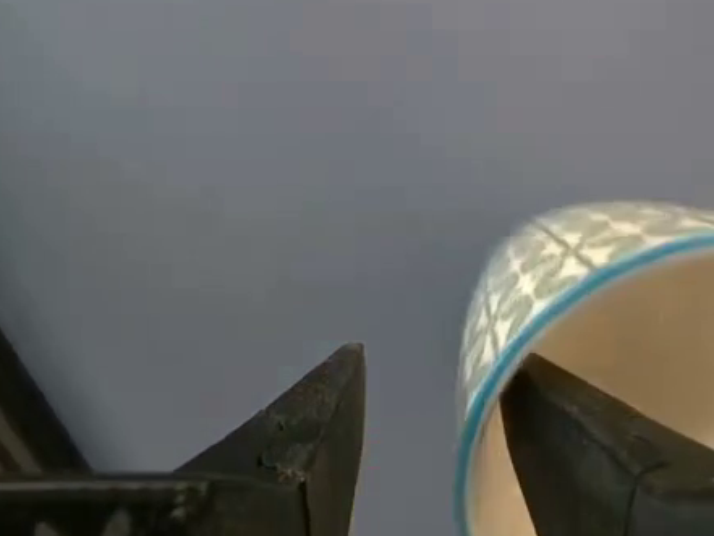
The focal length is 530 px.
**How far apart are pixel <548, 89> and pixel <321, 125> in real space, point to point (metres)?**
0.073 m

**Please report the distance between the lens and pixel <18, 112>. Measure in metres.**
0.180 m

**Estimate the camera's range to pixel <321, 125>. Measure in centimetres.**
17.3 cm

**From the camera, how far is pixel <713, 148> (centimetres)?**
16.4 cm

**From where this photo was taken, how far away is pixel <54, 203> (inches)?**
7.4 in

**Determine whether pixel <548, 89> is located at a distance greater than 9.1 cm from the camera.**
yes

